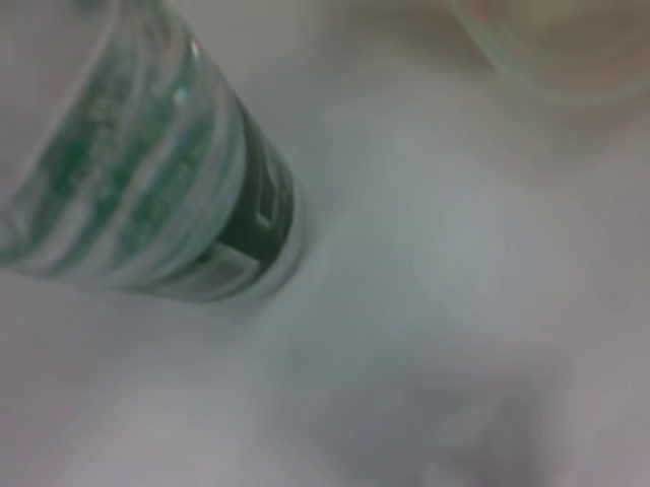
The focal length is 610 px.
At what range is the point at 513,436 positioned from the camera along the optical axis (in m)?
0.20

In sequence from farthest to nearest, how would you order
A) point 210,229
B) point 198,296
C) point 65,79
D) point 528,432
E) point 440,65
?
point 440,65
point 528,432
point 198,296
point 210,229
point 65,79

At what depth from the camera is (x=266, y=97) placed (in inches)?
8.97

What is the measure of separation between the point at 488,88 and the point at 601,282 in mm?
76

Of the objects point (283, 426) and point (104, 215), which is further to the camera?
point (283, 426)

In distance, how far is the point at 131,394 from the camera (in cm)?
21.8

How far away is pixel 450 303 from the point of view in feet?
0.68

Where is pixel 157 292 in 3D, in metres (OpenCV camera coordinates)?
(-0.042, 0.012, 0.150)

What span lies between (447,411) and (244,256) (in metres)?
0.09

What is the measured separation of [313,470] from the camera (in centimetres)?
20.5

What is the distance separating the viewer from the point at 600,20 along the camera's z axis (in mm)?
211

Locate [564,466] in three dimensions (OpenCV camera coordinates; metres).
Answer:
(0.073, 0.069, 0.195)

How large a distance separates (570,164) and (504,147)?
0.02 meters

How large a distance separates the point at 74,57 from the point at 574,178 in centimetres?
16.7

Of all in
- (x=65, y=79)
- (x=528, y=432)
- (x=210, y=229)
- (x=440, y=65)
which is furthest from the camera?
(x=440, y=65)

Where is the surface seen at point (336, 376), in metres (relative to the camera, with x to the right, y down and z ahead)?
(0.002, 0.045, 0.209)

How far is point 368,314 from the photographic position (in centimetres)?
21.1

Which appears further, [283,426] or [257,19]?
[257,19]

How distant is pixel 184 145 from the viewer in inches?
4.47

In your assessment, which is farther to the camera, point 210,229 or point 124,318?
point 124,318

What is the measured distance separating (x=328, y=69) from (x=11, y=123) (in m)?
0.15

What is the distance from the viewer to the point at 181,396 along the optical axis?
21.5 centimetres

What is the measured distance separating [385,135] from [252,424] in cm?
11.1
